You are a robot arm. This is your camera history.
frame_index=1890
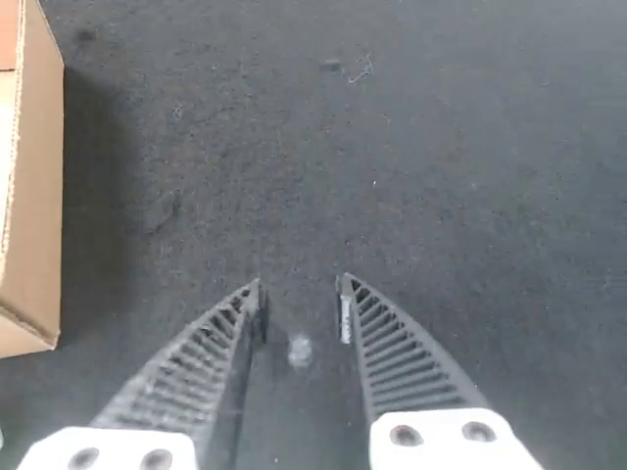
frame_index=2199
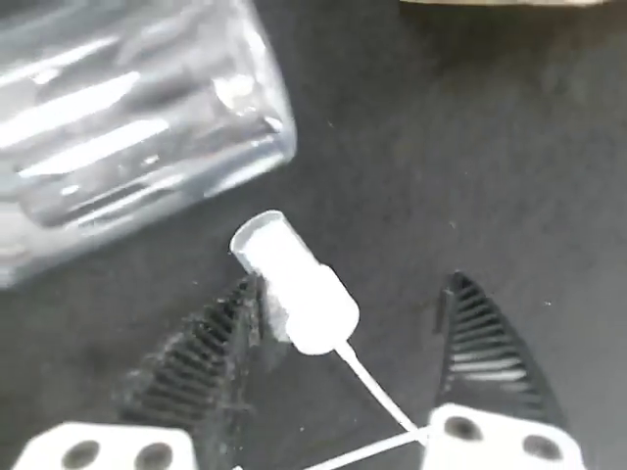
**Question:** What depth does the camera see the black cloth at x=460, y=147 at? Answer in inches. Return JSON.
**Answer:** {"value_in": 5.8}

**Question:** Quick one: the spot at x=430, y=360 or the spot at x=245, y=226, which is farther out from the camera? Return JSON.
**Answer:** {"value": "spot at x=430, y=360"}

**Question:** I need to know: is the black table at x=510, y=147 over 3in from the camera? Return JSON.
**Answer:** {"value": true}

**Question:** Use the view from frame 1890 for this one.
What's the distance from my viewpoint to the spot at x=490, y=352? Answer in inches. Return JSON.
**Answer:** {"value_in": 7.0}

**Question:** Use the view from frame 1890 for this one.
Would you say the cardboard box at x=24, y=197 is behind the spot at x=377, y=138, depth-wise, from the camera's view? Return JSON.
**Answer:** {"value": false}

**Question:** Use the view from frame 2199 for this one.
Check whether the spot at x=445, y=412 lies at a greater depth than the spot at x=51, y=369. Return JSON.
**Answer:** {"value": false}

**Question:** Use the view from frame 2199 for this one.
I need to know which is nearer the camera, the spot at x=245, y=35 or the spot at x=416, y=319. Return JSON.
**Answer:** {"value": "spot at x=245, y=35"}

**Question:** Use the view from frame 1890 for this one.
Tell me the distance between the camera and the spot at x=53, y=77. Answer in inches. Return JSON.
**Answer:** {"value_in": 7.7}

